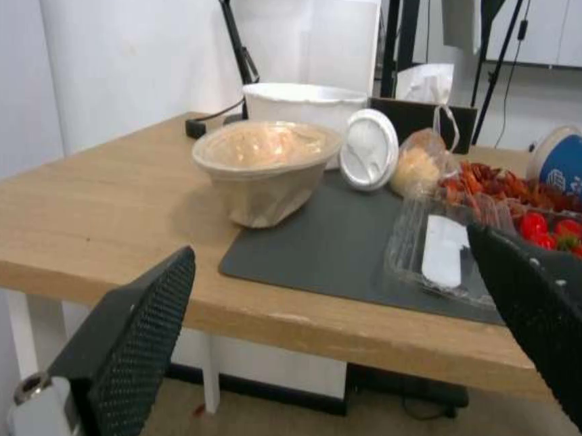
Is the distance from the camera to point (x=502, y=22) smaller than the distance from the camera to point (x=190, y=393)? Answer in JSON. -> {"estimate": false}
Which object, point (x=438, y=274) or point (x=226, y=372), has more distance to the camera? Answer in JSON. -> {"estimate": "point (x=226, y=372)"}
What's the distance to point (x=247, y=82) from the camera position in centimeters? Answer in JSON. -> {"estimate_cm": 69.4}
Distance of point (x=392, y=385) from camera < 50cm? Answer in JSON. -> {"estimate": false}
